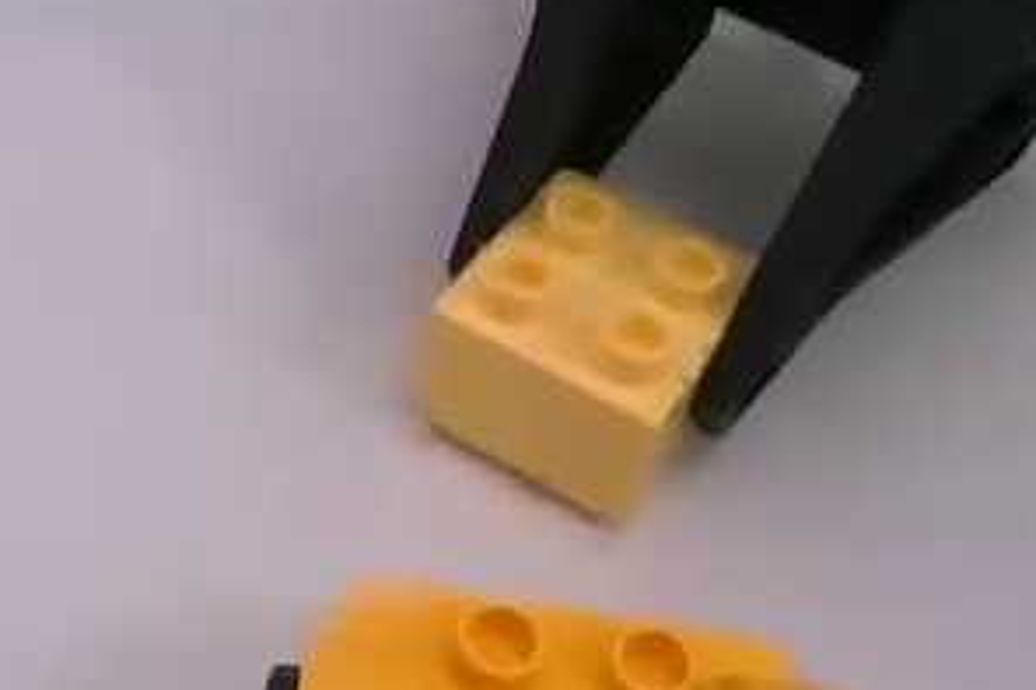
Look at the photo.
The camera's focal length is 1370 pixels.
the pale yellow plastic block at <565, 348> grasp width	3.3 cm
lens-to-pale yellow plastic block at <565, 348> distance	17.0 cm
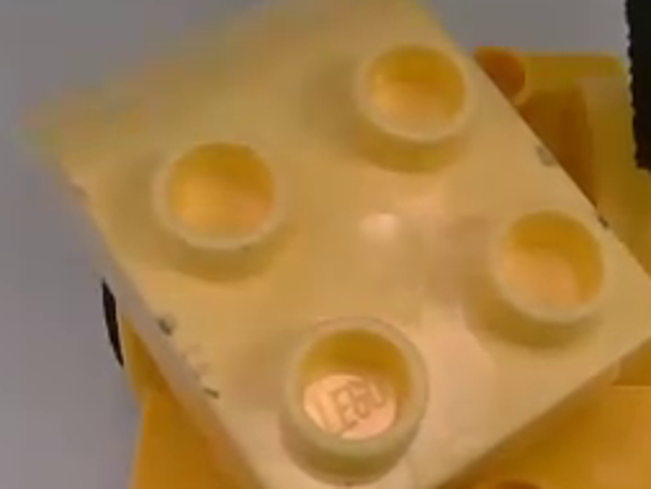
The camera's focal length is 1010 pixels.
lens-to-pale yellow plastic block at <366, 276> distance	7.2 cm
